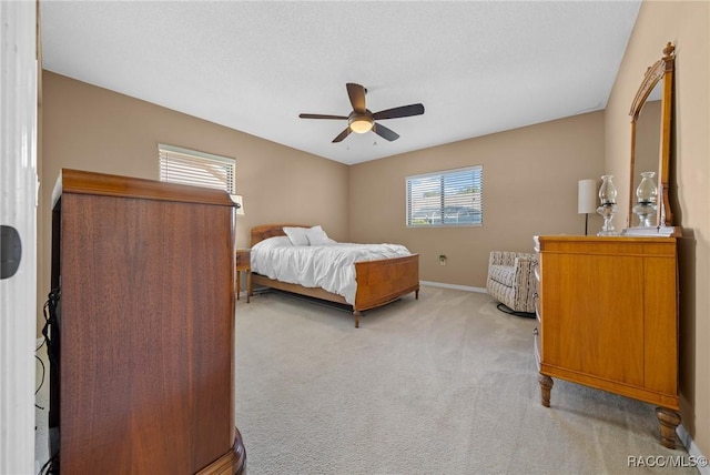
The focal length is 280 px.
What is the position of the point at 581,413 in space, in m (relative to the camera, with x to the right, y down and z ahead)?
(1.19, 0.92, 1.46)

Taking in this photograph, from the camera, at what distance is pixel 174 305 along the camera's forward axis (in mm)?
713

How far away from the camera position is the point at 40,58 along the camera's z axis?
225 centimetres

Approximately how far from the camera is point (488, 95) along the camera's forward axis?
10.4ft

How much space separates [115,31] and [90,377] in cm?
273

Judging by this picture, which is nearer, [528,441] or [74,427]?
[74,427]

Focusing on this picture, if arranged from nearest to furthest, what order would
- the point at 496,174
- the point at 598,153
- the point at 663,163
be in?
the point at 663,163
the point at 598,153
the point at 496,174

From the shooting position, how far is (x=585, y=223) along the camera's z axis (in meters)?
3.62

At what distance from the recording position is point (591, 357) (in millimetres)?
1410

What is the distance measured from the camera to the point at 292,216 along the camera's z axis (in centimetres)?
505

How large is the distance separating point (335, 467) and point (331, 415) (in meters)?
0.32

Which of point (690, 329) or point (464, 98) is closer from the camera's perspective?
point (690, 329)

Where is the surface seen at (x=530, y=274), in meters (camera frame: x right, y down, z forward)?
(1.89, 0.40, 3.01)

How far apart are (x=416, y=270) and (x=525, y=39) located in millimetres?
2638

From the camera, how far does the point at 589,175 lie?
3.58 meters

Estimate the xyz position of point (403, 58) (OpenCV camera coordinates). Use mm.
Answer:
(427, -1583, 2471)

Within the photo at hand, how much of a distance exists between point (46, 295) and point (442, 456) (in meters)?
3.40

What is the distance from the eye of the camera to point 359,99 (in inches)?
103

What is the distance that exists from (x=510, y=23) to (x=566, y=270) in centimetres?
187

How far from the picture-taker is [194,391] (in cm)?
74

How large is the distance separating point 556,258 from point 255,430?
5.84 ft

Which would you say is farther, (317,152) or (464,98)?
(317,152)

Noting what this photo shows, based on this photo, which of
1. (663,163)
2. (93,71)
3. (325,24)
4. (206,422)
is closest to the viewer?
(206,422)
